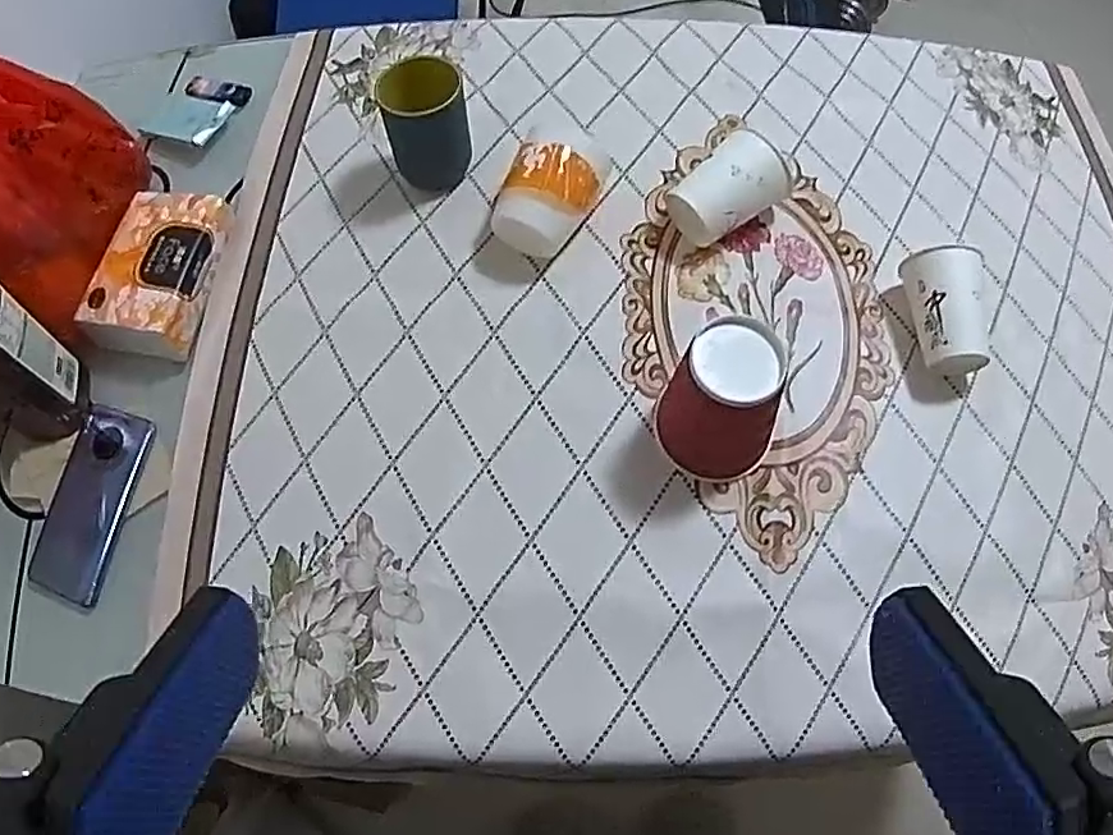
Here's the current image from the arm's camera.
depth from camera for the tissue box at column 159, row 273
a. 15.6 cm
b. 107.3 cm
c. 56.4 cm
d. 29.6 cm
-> c. 56.4 cm
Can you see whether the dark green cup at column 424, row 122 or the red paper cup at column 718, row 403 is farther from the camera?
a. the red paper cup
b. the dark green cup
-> b. the dark green cup
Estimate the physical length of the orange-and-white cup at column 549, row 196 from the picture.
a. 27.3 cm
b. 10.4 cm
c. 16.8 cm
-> b. 10.4 cm
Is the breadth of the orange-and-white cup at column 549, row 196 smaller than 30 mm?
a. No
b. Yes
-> a. No
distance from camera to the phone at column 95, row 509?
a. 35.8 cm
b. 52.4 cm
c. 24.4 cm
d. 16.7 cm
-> b. 52.4 cm
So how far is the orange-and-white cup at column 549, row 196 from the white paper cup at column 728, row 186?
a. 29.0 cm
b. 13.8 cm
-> b. 13.8 cm
